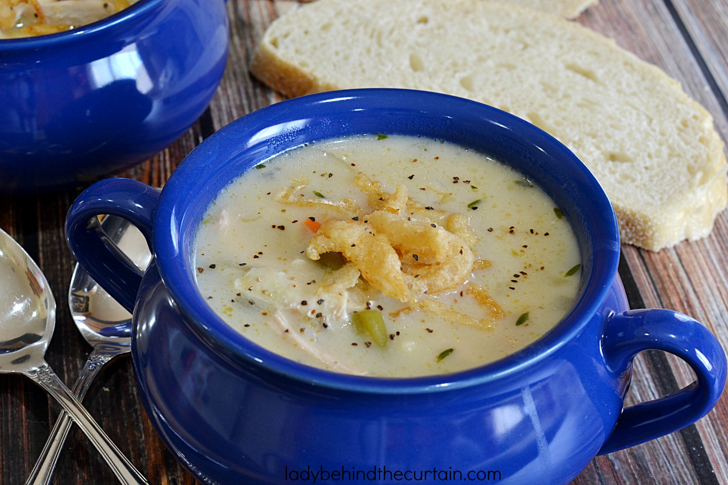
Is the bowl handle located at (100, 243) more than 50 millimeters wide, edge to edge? no
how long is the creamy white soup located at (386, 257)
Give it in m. 0.106 meters end to end.
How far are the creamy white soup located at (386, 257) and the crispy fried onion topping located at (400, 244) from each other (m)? Roughly 0.013 meters in a straight line.
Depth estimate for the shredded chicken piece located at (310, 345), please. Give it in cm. That's 29.1 centimeters.
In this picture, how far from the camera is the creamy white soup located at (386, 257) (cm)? The camera is 29.8 centimeters from the creamy white soup located at (386, 257).
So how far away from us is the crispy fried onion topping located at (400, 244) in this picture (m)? Maybe 0.310 meters.
